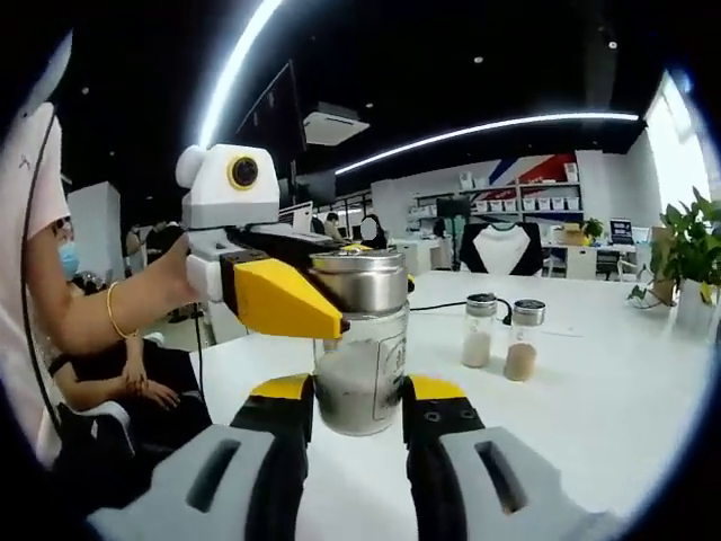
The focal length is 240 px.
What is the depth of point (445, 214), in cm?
370.2
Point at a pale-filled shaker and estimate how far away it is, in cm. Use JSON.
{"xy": [358, 366], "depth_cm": 8.5}
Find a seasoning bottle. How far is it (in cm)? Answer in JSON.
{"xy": [530, 312], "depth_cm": 26.7}
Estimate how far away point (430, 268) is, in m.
3.79
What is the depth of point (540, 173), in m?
3.50
